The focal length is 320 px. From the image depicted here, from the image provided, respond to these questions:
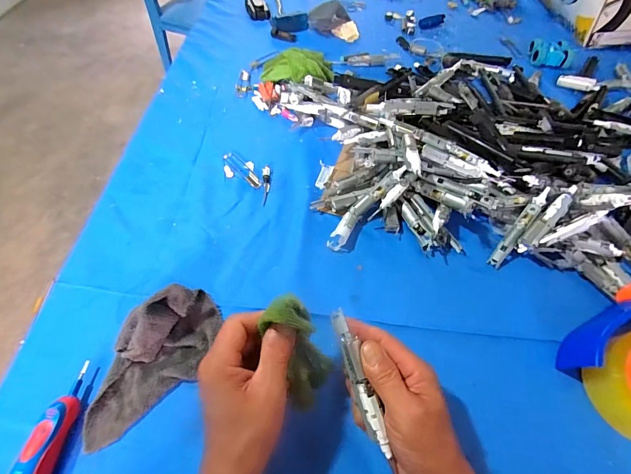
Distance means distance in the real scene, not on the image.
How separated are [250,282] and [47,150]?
1.491 metres

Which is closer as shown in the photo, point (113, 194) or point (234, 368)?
point (234, 368)

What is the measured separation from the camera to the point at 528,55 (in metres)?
0.724

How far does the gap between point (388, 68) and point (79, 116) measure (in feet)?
5.046

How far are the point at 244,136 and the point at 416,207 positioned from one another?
0.312m

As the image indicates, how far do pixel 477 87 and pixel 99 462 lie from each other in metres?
0.774

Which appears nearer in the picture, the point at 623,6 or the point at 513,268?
the point at 513,268

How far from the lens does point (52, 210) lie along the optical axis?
125.9cm

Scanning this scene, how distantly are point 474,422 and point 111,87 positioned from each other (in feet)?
6.770

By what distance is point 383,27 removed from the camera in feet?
2.569

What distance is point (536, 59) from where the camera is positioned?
0.701 metres

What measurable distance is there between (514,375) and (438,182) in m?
0.254

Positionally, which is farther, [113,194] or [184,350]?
[113,194]

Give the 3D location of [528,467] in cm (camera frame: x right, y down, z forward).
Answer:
(19.6, 21.2, 29.7)

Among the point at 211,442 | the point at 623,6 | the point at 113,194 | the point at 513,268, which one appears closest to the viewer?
the point at 211,442

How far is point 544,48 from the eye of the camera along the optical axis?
699 millimetres

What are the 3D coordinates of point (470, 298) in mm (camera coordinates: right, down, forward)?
(190, 75, 396)

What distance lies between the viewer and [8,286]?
3.576 ft

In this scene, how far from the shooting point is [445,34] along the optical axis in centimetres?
77.0

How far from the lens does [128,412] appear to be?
0.312 m

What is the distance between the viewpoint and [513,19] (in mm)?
825

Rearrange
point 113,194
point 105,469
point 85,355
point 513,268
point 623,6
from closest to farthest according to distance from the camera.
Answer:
point 105,469, point 85,355, point 513,268, point 113,194, point 623,6

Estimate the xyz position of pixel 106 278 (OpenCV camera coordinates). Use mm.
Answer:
(-252, 50, 389)
